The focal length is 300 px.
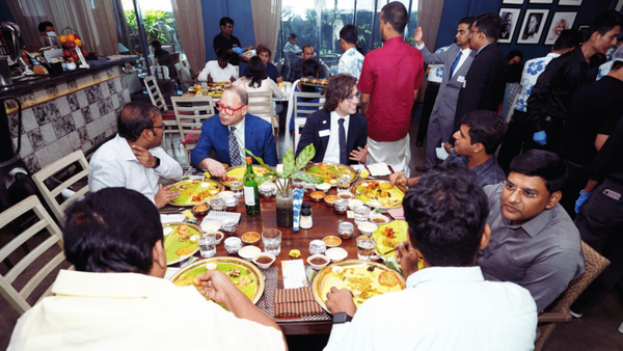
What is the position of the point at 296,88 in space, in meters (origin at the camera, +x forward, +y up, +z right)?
(4.88, 1.40, -0.24)

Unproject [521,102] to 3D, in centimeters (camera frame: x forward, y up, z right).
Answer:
(412, 100, 287)

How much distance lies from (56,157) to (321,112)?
3.86 metres

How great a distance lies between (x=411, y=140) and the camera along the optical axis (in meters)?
6.18

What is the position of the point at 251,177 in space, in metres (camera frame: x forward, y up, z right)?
(1.90, -0.01, -0.38)

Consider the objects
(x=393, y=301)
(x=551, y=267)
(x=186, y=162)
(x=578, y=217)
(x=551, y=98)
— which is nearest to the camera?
(x=393, y=301)

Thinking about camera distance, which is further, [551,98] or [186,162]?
[186,162]

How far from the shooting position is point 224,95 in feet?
9.23

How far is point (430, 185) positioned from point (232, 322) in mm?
793

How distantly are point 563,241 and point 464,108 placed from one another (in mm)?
2327

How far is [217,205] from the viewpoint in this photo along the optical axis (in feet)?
6.57

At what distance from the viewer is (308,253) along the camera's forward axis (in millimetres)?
1639

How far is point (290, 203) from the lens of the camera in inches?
71.1

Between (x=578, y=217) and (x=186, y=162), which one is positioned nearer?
(x=578, y=217)

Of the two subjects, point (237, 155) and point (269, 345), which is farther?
point (237, 155)

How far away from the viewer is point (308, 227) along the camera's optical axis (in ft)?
6.07

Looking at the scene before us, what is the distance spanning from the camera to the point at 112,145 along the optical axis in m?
2.16

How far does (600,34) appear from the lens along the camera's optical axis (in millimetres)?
2943

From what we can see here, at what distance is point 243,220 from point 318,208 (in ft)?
1.68

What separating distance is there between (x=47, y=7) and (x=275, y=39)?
5.53 meters

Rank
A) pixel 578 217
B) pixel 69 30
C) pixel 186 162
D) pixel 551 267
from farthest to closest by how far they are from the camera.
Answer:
pixel 69 30 > pixel 186 162 > pixel 578 217 > pixel 551 267

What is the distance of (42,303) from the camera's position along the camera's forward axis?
2.62 feet

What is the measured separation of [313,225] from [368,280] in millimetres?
526
